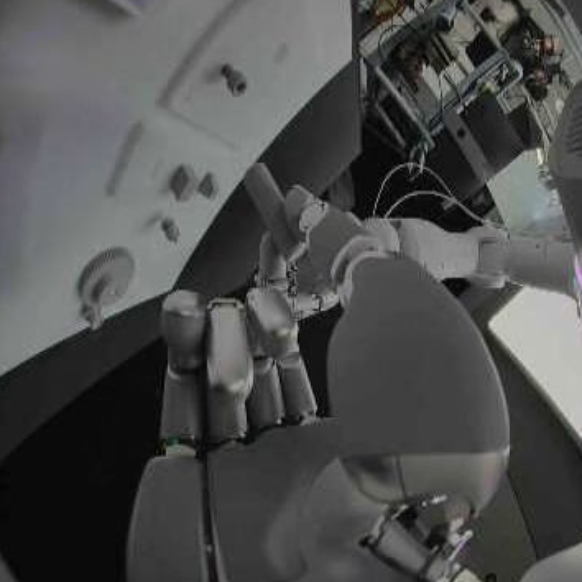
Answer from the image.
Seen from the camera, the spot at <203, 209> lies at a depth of 0.263 metres.
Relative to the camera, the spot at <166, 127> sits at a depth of 0.133 metres.
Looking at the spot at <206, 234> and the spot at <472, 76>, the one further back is the spot at <472, 76>.
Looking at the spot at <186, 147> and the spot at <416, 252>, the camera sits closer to the spot at <186, 147>.
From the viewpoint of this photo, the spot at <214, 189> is 0.208 metres away.
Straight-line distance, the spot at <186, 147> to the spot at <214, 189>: 0.049 metres.
